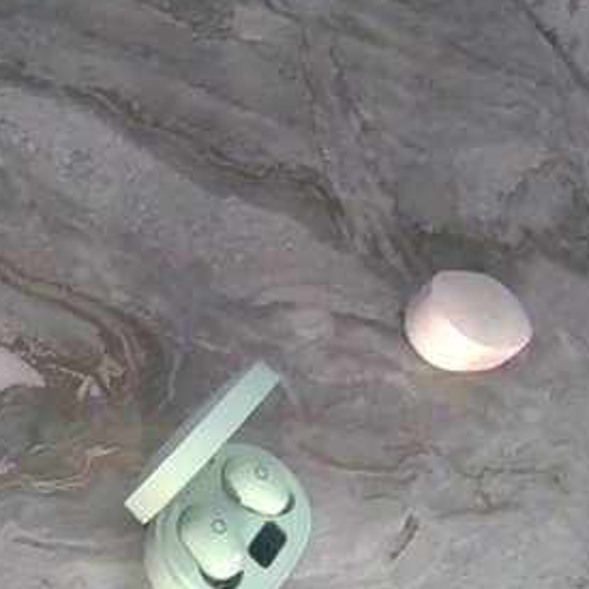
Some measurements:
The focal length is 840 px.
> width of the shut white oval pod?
5.0 centimeters
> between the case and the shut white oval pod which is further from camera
the shut white oval pod
